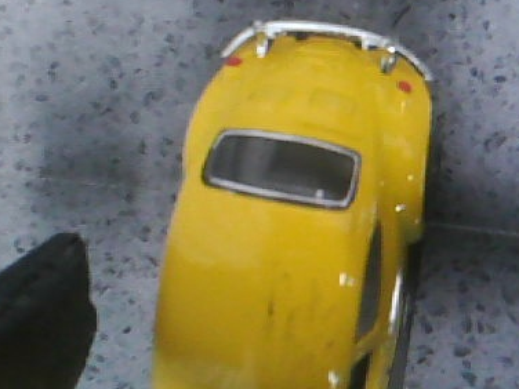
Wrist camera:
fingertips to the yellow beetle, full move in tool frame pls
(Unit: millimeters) 4 millimeters to the left, 14 millimeters up, 13 millimeters back
